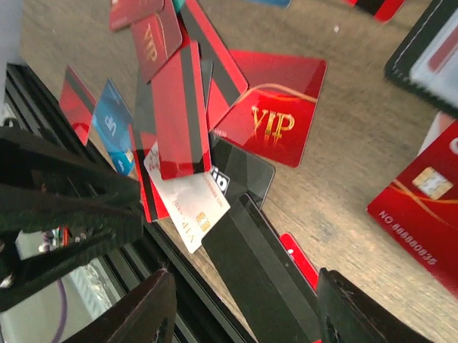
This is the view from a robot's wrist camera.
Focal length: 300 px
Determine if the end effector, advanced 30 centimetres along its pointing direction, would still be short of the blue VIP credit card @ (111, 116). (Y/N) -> N
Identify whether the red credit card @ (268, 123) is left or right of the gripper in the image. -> right
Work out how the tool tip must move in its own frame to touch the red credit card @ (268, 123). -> right by 1.2 centimetres, up by 3.2 centimetres, forward by 8.7 centimetres
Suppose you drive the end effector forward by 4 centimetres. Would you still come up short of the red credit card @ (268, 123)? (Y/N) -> Y
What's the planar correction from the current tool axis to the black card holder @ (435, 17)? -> right by 6.9 centimetres, up by 8.1 centimetres
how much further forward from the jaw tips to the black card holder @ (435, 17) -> about 5.3 centimetres
